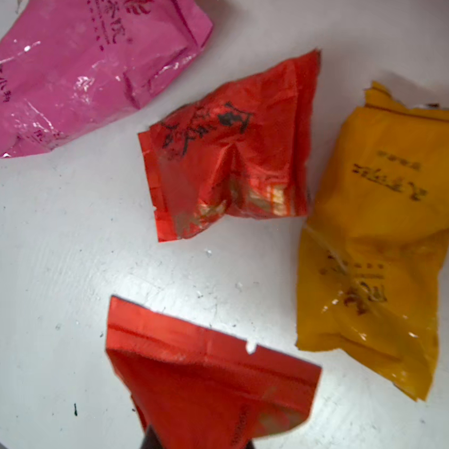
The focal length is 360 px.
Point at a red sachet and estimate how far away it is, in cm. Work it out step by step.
Position in the image: (226, 151)
Edges: (226, 84), (253, 217)
Size in the image = √((253 − 226)² + (217 − 84)²) = 136 px
Physical size ≈ 5.2 cm
Distance = focal length × physical size / size in the image = 360 × 5.2 / 136 = 13.8 cm
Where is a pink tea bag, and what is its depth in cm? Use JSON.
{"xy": [102, 40], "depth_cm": 16.1}
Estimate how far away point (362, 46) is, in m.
0.164
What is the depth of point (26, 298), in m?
0.215
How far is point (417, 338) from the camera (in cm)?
13.1
